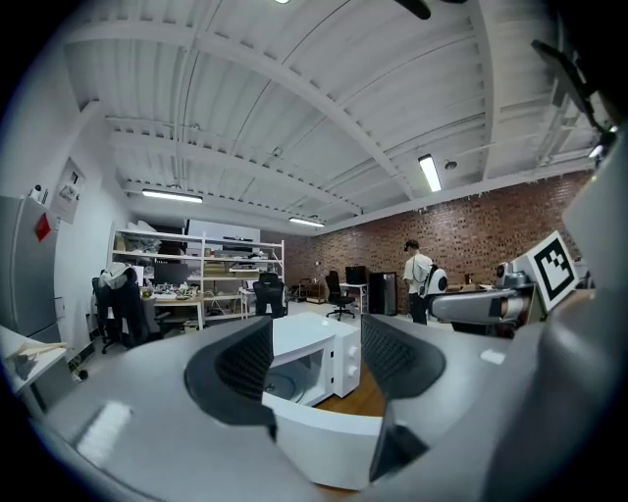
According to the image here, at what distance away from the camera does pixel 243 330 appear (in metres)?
0.061

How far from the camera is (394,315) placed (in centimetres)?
312.5

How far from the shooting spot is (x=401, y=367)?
1.92 inches

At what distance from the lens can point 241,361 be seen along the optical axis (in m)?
0.054

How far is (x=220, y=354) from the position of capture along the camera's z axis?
43mm

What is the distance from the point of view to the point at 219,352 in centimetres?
4.4

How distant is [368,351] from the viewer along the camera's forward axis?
0.075 m

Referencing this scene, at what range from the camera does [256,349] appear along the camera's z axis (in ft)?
0.213

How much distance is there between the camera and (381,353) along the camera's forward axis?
2.51 inches
